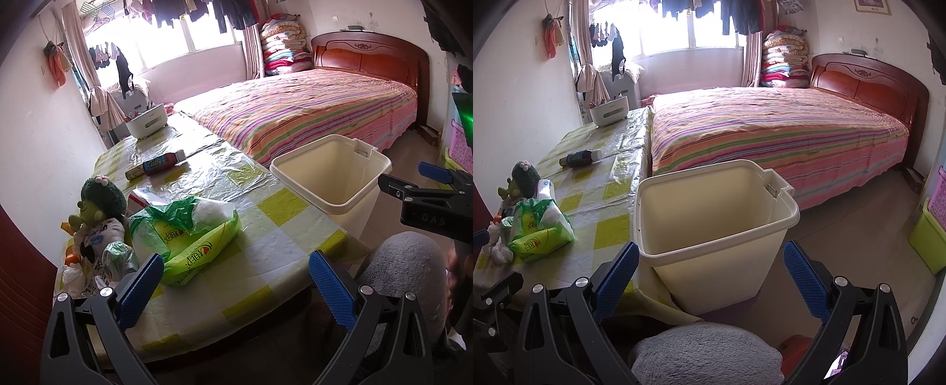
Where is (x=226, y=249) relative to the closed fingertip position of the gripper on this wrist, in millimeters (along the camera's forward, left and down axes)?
(90, 12, 25)

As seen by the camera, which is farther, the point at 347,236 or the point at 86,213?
the point at 86,213

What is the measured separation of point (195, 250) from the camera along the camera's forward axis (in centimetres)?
18.0

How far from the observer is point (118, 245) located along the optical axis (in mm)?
202

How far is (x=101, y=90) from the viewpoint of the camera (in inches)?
43.74

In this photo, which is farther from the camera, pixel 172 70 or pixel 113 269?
pixel 172 70

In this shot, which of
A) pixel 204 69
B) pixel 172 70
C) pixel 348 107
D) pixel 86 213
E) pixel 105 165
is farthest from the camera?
pixel 204 69

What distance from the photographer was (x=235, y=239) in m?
0.229

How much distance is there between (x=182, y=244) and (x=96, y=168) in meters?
0.824

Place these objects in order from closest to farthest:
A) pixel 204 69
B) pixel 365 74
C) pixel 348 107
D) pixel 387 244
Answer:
pixel 387 244, pixel 348 107, pixel 365 74, pixel 204 69

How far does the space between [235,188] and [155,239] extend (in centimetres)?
16.3

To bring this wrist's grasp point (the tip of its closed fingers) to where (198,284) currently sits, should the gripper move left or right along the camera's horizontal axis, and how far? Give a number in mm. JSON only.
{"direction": "left", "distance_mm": 44}

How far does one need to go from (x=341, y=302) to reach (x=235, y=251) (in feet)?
0.523

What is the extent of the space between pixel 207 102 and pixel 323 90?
27.36 inches

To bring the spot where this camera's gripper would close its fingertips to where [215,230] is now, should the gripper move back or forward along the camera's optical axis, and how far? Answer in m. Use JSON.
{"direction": "forward", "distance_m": 0.063}

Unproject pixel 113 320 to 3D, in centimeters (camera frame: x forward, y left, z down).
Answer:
(4.6, 4.7, 4.6)

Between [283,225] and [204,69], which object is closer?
[283,225]

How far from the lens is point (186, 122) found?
72.7cm

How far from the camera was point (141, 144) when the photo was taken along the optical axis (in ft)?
2.287

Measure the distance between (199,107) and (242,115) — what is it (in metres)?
0.513

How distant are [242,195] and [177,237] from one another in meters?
0.125

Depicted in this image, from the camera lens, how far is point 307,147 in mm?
344

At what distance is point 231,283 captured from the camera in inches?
7.29

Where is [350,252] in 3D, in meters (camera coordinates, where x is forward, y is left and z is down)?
(0.198, -0.150, 0.067)

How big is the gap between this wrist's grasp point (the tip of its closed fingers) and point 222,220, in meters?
0.078

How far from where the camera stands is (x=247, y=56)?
2.249 m

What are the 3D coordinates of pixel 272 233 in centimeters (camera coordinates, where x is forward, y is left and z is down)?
(22.2, -4.6, 4.0)
